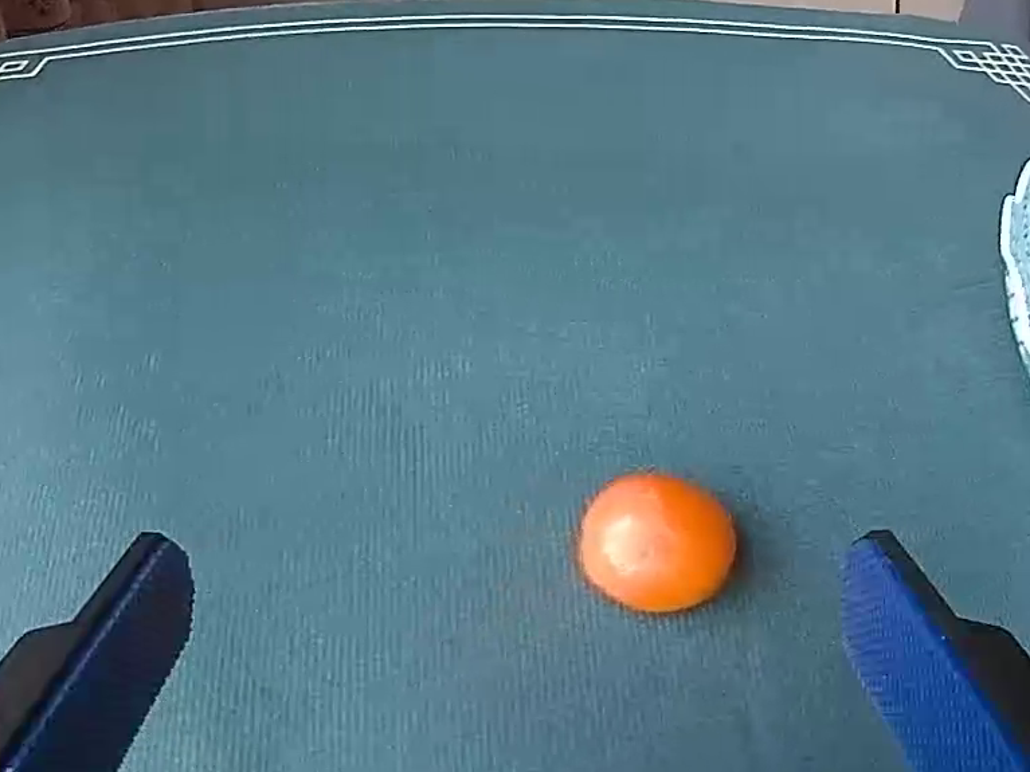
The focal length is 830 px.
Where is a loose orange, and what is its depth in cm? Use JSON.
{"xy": [657, 543], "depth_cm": 20.3}
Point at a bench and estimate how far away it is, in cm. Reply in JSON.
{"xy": [383, 267], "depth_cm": 30.2}
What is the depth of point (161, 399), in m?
0.253
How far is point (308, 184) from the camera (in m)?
0.333
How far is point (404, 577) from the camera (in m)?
0.221
